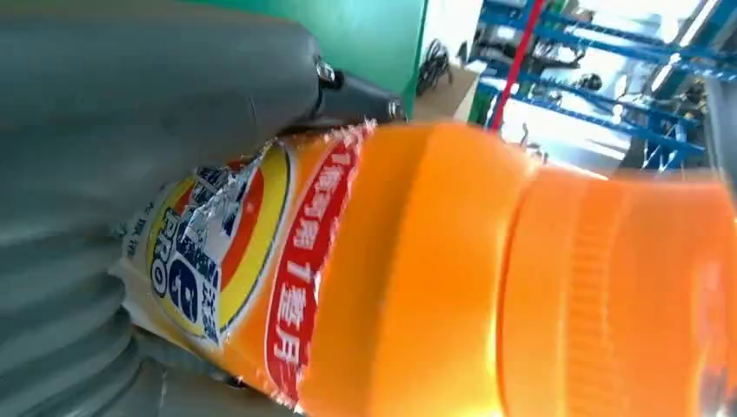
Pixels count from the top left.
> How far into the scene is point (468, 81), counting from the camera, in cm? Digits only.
96.6
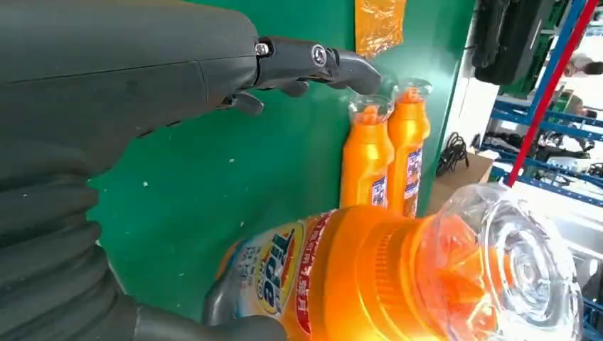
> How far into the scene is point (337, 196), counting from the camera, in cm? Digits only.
52.3
